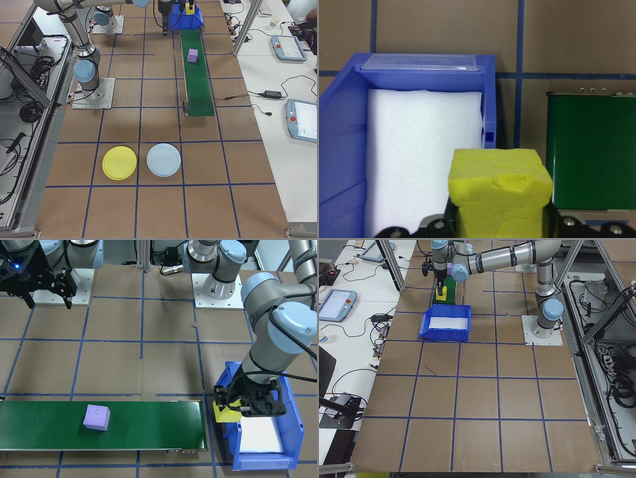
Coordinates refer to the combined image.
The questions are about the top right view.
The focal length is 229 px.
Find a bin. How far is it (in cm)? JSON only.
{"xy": [344, 148], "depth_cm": 29.2}
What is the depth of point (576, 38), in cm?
36.7
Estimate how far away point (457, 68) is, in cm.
30.4
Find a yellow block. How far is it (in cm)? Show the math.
Pixel: (500, 190)
Edge pixels: (449, 193), (551, 193)
Apparent size = 551 - 449 = 102 px
Actual size ≈ 5.8 cm
Distance from the camera = focal length * actual size / apparent size = 229 * 5.8 / 102 = 13.0 cm
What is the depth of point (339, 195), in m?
0.284
